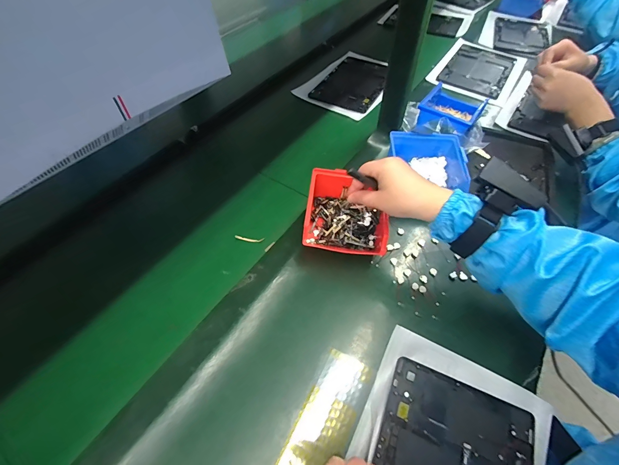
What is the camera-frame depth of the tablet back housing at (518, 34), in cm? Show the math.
Edge pixels: (493, 35), (550, 43)
Real span parallel to the image plane ≈ 17.5 cm
Span in the image = √((550 − 493)² + (43 − 35)²) = 58 px
Focal length ≈ 300 px
Distance = focal length × real span ÷ span in the image = 300 × 17.5 ÷ 58 = 90.5 cm
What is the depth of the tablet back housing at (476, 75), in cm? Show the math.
Edge pixels: (447, 62), (506, 82)
Real span parallel to the image plane ≈ 16.7 cm
Span in the image = √((506 − 447)² + (82 − 62)²) = 62 px
Distance = focal length × real span ÷ span in the image = 300 × 16.7 ÷ 62 = 80.8 cm
